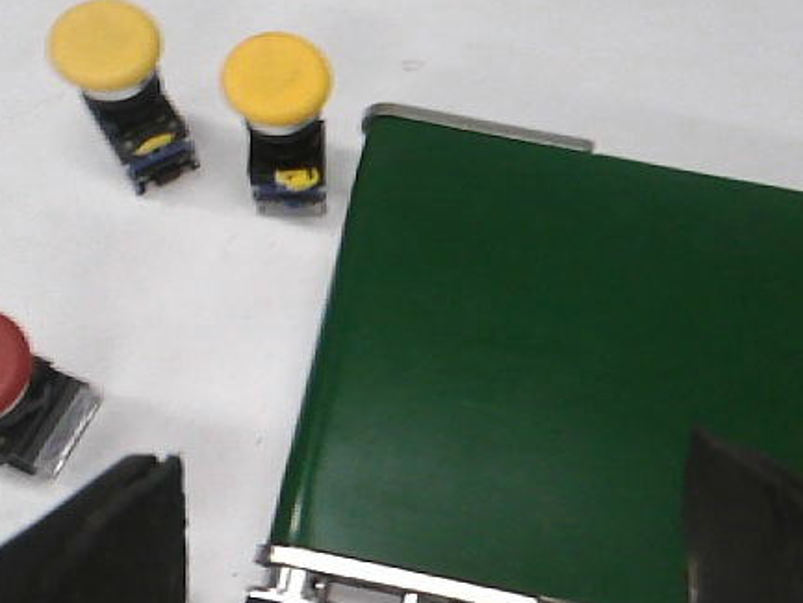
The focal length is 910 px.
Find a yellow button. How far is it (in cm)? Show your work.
Pixel: (104, 43)
Opposite edges: (49, 45), (160, 45)
Span in pixels = 160 − 49 = 111 px
True span ≈ 3.6 cm
Distance = focal length × true span ÷ span in pixels = 910 × 3.6 ÷ 111 = 29.5 cm
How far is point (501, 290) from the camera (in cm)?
29.4
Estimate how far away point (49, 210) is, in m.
0.370
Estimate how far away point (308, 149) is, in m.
0.340
